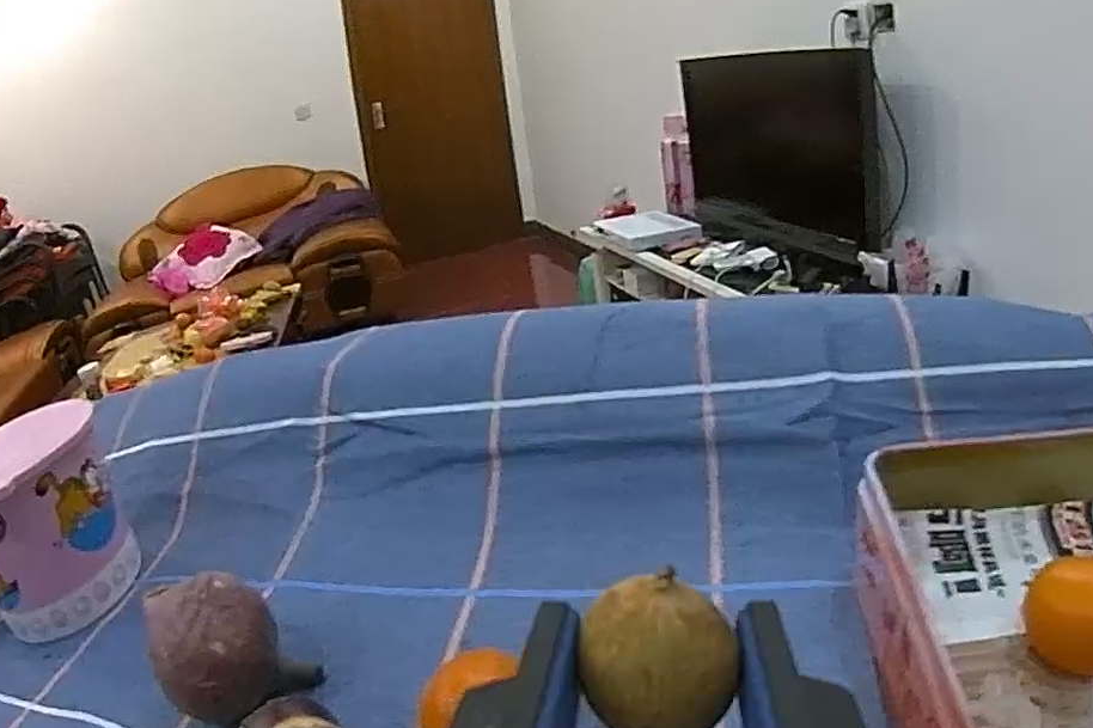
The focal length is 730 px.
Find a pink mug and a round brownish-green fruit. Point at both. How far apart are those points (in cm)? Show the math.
Pink mug: pixel (28, 506), depth ~ 22.4 cm
Round brownish-green fruit: pixel (659, 650), depth ~ 10.6 cm
Difference across the image ~ 26.4 cm
Depth difference = 22.4 - 10.6 = 11.8 cm
Distance = sqrt(difference across the image**2 + depth difference**2) = sqrt(26.4**2 + 11.8**2) = 28.9 cm
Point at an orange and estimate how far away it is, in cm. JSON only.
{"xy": [1078, 607], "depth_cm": 18.5}
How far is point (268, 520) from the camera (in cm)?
30.7
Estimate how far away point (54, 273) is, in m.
2.684
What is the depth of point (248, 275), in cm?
272.4
